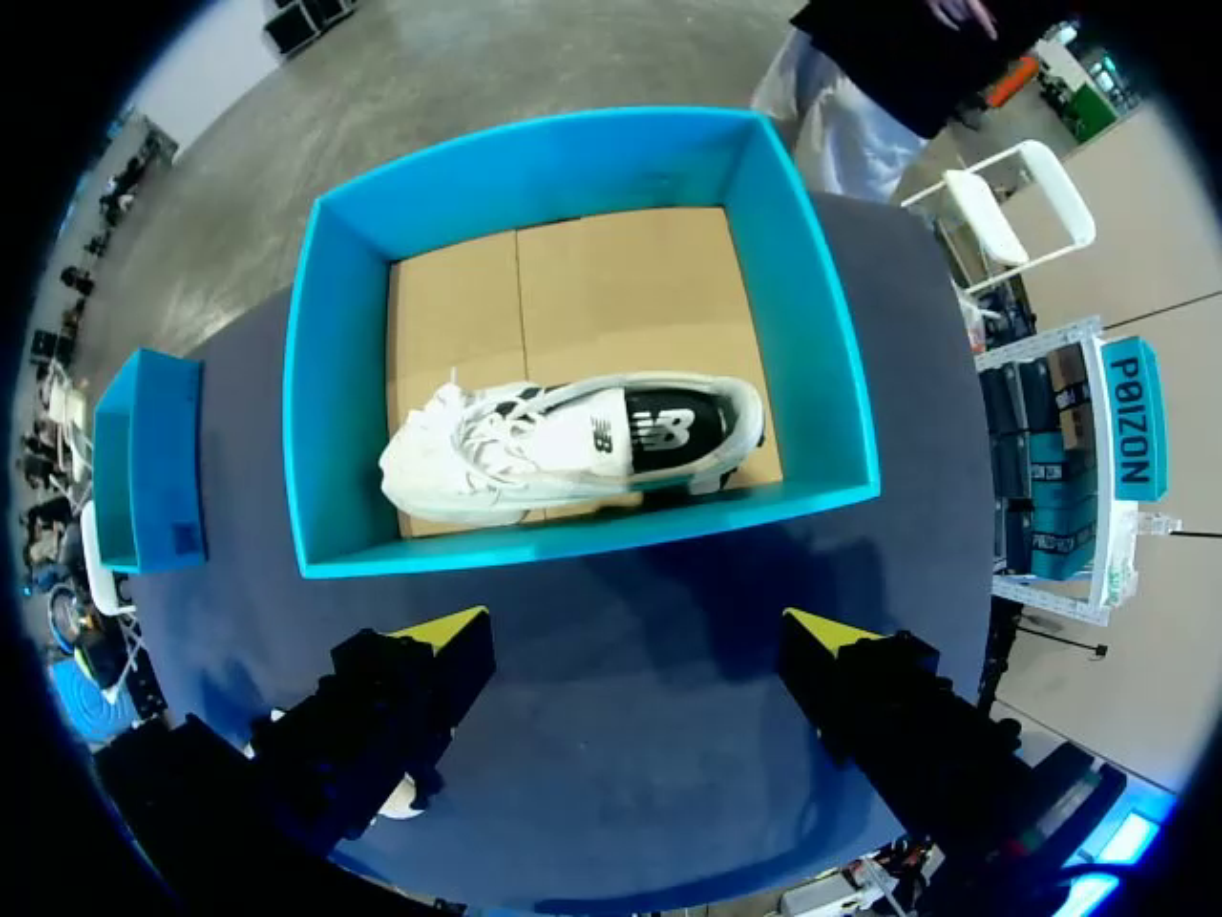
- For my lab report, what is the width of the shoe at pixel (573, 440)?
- That'd be about 7.4 cm.
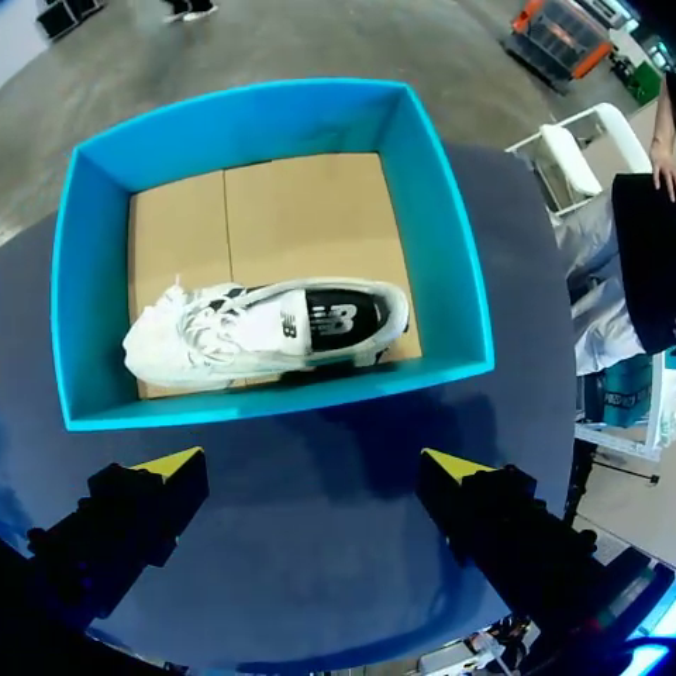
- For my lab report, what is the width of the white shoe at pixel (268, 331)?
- That'd be about 7.5 cm.
